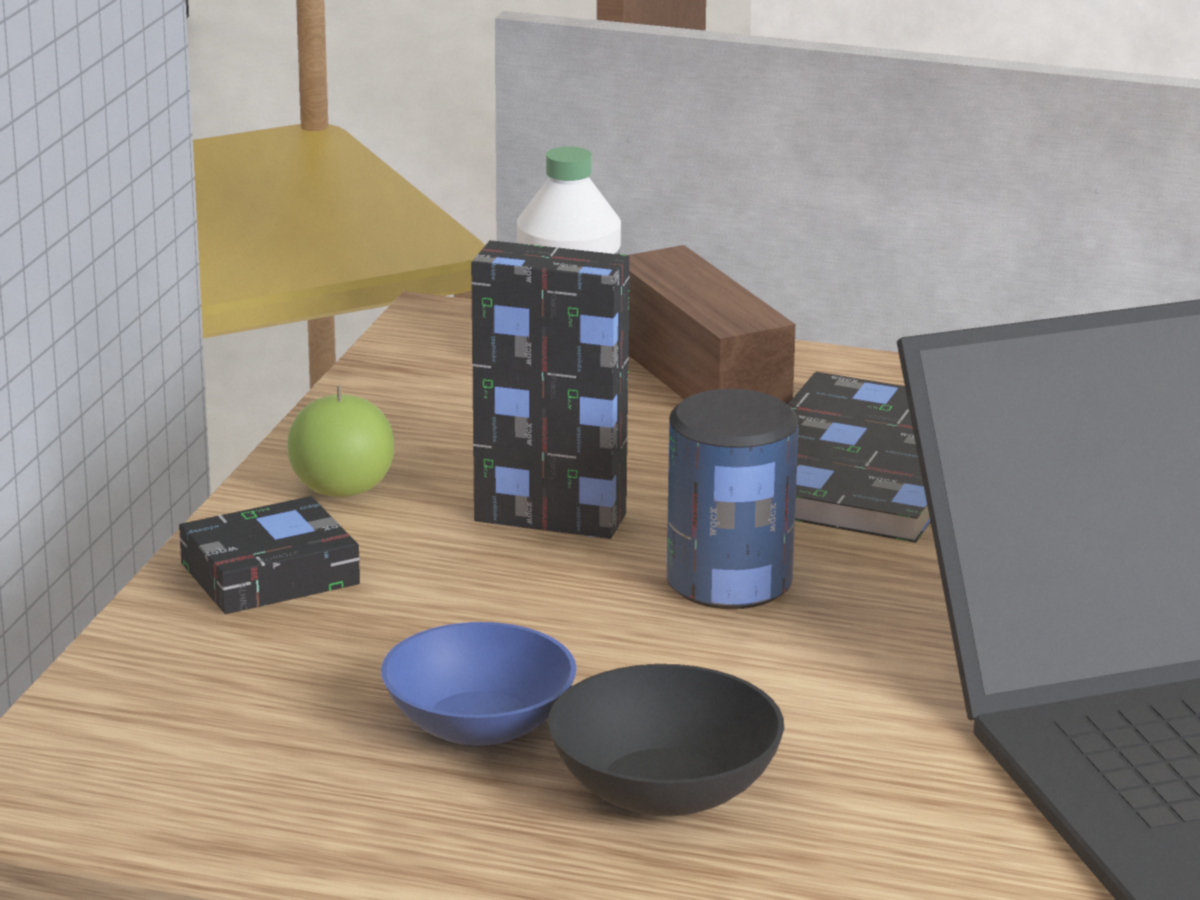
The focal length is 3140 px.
What is the distance between pixel 340,493 and the bowl at 666,736, measured point to point? Round it.
roughly 0.3 m
What is the distance between the box at 550,388 and the block at 705,328, measured point to point? Round it.
roughly 0.2 m
What is the distance between pixel 1170,873 and pixel 350,53, measured point to point? Round it.
roughly 3.4 m
What is the distance between pixel 1121,723 and pixel 1197,581, measured point to point? Round it.
roughly 0.1 m
What is the distance between pixel 263,495 and pixel 1109,665, measured point to point? Round it.
roughly 0.5 m
